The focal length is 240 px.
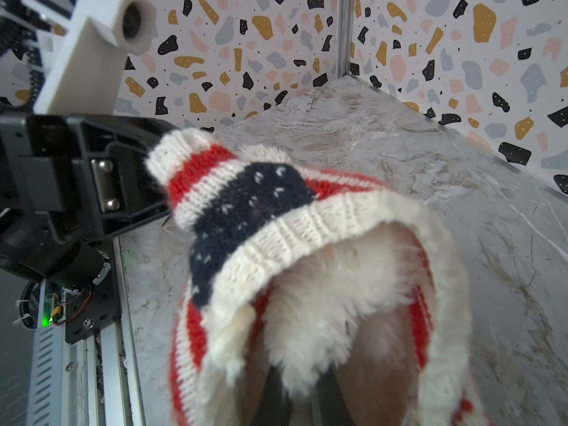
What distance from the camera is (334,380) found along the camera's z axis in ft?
0.231

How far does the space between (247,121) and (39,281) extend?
497mm

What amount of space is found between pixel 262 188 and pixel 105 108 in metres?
0.155

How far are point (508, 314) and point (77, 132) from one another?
473mm

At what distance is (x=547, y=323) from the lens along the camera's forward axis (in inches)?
11.41

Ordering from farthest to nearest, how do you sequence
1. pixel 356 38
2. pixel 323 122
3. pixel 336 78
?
pixel 336 78, pixel 356 38, pixel 323 122

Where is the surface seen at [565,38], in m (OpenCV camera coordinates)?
(0.438, -0.254, 0.341)

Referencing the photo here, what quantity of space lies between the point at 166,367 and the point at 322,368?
34.3 cm

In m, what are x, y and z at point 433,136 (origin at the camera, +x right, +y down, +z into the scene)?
(0.342, -0.163, 0.524)

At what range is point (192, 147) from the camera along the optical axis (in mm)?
87

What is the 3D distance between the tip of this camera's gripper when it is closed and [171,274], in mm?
373

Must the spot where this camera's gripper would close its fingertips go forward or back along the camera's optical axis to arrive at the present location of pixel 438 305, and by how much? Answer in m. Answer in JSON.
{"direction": "back", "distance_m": 0.017}

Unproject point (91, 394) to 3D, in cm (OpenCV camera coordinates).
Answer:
(-24.6, 21.9, 32.7)

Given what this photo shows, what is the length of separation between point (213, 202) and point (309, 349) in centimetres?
5.1

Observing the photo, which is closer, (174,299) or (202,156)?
(202,156)

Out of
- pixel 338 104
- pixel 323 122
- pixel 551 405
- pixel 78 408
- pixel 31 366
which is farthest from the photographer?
pixel 338 104

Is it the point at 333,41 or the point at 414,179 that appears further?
the point at 333,41

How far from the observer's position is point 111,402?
1.045ft

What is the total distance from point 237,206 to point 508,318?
1.342 feet

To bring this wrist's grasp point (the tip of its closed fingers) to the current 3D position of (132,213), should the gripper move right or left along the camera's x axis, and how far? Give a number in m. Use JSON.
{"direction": "left", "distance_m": 0.096}

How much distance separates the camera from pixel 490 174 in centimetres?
44.0

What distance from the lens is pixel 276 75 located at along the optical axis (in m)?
0.700

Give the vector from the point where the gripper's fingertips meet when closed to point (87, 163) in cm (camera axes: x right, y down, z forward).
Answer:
(-10.9, -7.4, 4.0)

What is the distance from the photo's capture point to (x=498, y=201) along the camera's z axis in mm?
404

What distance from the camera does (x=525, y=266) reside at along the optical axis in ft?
1.097

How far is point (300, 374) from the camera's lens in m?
0.069

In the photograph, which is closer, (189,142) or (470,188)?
(189,142)
